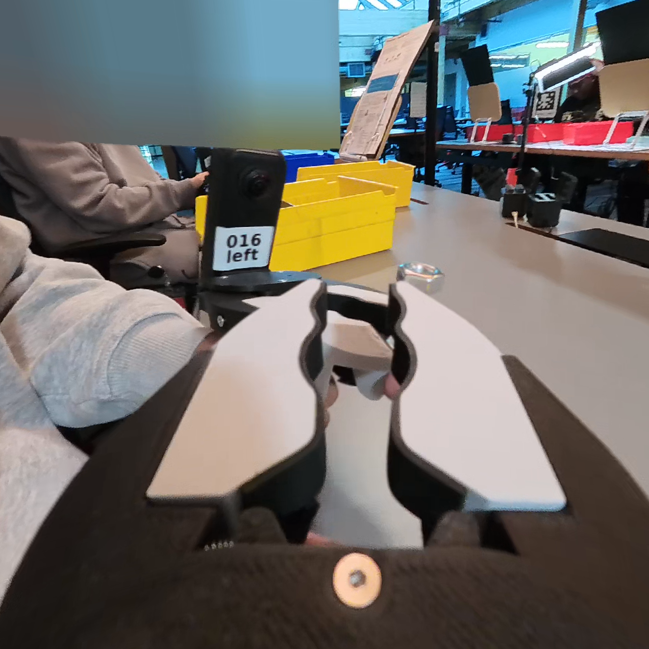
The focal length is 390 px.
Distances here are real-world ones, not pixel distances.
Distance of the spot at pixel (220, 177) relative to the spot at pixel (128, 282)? about 91.2 centimetres
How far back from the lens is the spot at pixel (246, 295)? about 23.0 centimetres
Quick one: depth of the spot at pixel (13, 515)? about 24.6 centimetres
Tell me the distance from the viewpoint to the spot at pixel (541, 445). about 7.1 centimetres
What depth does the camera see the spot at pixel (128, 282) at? about 103.8 centimetres
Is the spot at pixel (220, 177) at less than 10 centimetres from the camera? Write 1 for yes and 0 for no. 0
